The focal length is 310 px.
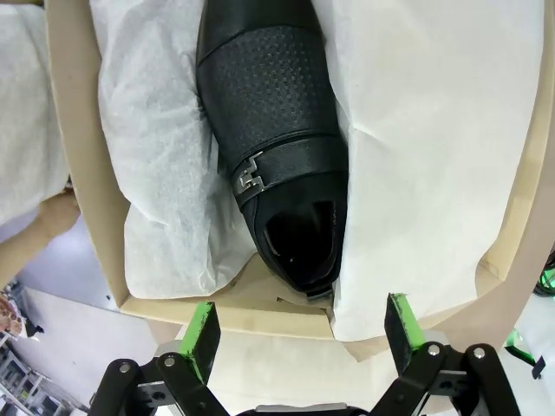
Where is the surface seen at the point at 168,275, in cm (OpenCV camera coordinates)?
(-9.4, 5.2, 26.1)

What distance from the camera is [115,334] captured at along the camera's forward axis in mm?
2168

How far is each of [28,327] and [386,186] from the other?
3.26m

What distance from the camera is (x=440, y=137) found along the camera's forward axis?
19.3 centimetres

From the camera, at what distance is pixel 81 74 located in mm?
203

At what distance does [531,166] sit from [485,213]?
0.235 feet

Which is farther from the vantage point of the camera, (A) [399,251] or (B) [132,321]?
(B) [132,321]

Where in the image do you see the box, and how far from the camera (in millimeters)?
(74, 156), 211 millimeters

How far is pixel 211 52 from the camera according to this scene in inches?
7.45

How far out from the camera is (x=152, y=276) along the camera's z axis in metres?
0.26

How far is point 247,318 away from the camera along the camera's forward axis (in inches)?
10.73

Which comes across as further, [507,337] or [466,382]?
[507,337]

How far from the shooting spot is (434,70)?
0.16 metres

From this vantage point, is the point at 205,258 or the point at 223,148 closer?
the point at 223,148

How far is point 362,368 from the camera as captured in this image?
1.175 feet

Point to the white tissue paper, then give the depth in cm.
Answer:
(434, 130), 18.7 cm

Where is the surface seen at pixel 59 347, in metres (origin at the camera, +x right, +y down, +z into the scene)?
(-2.286, 1.383, 2.547)

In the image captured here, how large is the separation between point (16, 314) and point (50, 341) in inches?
26.31

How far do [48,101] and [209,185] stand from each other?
1.045 ft
